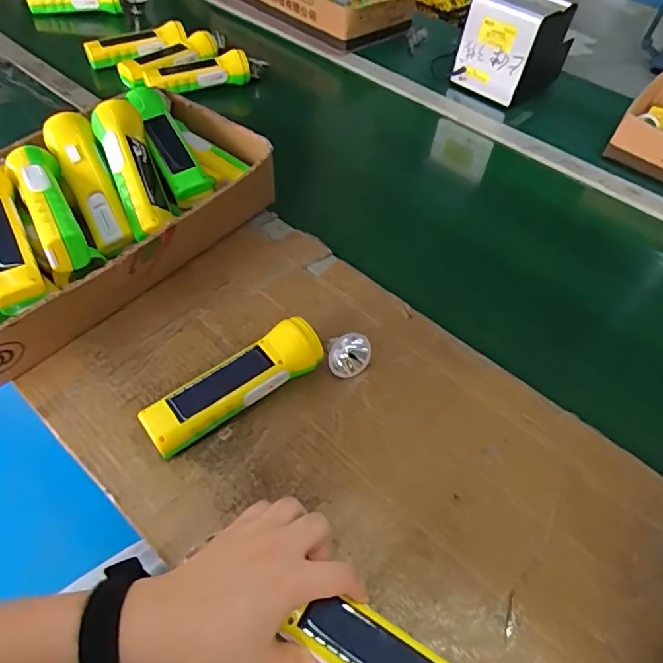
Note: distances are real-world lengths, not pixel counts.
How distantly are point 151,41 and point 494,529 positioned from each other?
34.52 inches

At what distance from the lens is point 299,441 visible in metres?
0.451

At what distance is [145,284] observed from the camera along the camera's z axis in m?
0.531

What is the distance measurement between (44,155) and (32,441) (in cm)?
103.4

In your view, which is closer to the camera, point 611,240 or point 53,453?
point 611,240

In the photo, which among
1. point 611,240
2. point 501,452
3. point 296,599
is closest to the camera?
point 296,599

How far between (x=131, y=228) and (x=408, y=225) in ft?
2.396

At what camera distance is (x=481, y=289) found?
3.673 feet

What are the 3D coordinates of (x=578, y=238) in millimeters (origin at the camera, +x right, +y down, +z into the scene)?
(455, -171, 954)

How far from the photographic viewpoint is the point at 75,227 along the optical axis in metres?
0.456

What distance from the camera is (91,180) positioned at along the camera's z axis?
1.733 ft

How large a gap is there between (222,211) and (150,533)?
33.1cm

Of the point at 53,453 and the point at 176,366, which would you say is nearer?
the point at 176,366

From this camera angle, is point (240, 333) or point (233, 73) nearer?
point (240, 333)

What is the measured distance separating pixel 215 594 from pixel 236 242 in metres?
0.396

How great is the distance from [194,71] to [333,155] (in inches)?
13.43

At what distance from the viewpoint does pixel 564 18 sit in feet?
2.642

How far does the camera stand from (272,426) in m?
0.458

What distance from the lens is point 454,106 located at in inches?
33.96

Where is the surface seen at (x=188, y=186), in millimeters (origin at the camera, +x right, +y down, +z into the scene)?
(-152, -155, 545)

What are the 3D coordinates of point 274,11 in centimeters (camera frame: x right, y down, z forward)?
(-11.2, -63.0, 100.0)

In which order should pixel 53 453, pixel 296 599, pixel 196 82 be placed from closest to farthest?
pixel 296 599 < pixel 196 82 < pixel 53 453

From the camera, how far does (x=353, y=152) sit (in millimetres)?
1053
